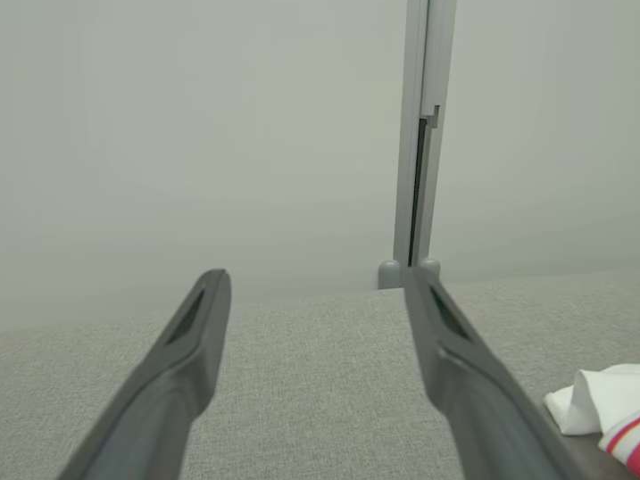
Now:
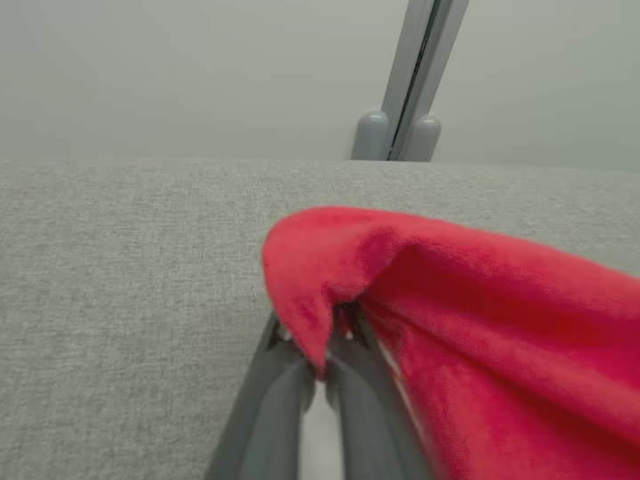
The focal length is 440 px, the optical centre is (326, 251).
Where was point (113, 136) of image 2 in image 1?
hidden
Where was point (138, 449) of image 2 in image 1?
[297, 400]
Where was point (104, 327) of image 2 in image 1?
[274, 366]
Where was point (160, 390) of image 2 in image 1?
[301, 383]
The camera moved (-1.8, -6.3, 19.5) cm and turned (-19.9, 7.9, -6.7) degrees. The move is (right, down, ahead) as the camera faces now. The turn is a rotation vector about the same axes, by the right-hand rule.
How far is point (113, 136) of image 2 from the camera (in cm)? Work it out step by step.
Match in image 1: hidden, so can't triangulate
Depth by eye ≈ 53.4 cm
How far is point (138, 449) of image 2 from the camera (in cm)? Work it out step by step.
Match in image 1: (297, 400)
Lens distortion: small
With the camera's turn undone = (297, 400) rotated by (19.9, -7.9, 6.7) degrees = (230, 236)
Disparity in y = 236 - 449 = -213 px
Pixels from centre = 236 - 251 = -15 px
Depth = (focal length · move down - pixels from centre · move ahead) / disparity = (440 · (-6.3) - (-15) · 19.5) / (-213) = (-2772 - (-292.5)) / (-213) = -2479.5 / (-213) = 11.6 cm
